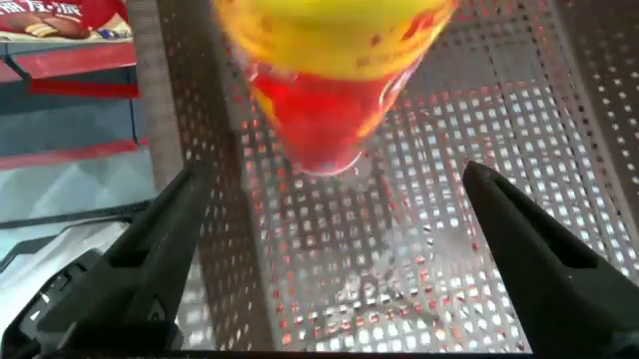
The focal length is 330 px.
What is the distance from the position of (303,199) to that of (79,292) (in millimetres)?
192

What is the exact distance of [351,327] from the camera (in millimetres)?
245

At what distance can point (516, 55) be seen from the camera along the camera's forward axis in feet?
0.886

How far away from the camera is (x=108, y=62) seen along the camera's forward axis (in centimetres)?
55.4

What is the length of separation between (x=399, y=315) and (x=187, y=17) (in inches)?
10.54

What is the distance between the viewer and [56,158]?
0.931 m

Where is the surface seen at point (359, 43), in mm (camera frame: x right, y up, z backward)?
(11, 34, -82)

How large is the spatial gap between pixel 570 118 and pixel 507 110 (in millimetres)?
49

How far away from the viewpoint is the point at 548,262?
0.257 feet

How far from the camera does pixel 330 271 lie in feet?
0.820

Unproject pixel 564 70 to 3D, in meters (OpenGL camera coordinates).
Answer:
(0.200, 0.087, -0.263)

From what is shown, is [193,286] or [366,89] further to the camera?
[193,286]

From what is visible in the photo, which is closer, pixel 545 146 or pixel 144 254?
pixel 144 254

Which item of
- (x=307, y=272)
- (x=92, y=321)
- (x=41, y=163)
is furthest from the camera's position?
(x=41, y=163)

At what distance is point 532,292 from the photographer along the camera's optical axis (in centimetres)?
8.5

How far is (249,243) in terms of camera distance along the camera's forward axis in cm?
24.0

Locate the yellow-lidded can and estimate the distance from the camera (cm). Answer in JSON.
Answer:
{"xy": [334, 81], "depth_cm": 10.0}

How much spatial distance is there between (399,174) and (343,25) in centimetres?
19.6
